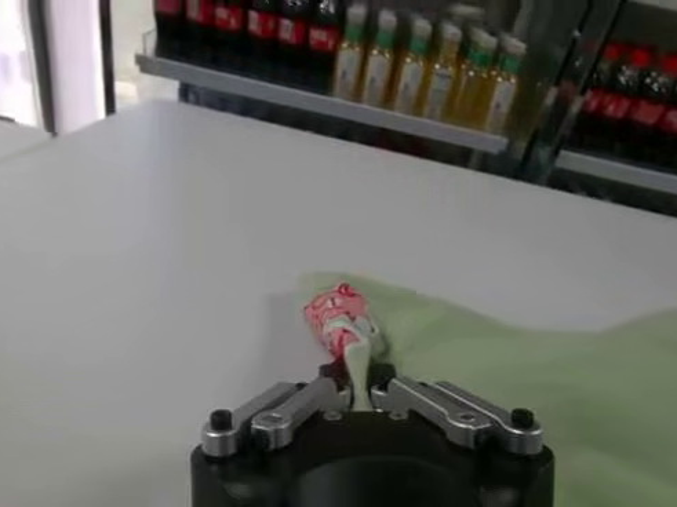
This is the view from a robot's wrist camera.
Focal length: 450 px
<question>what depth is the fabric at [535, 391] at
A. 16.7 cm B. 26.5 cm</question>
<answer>B.</answer>
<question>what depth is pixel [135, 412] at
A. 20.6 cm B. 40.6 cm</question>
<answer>A.</answer>
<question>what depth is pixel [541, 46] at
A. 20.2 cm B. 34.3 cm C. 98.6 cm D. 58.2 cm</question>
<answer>C.</answer>
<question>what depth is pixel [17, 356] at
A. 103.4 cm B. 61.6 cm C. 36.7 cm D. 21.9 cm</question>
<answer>D.</answer>
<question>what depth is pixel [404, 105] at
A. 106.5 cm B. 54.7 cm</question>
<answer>A.</answer>
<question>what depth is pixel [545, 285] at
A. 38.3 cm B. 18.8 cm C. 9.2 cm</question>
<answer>A.</answer>
